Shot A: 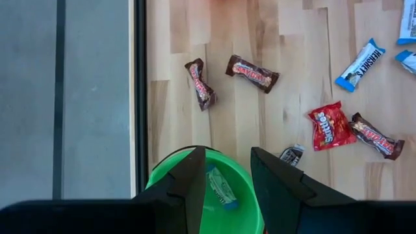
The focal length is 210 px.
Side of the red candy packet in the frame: right.
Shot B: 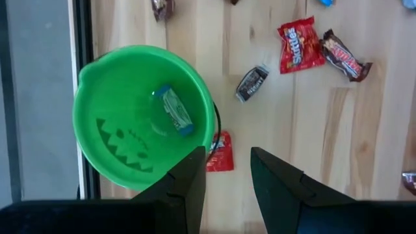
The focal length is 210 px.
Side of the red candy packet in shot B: right.
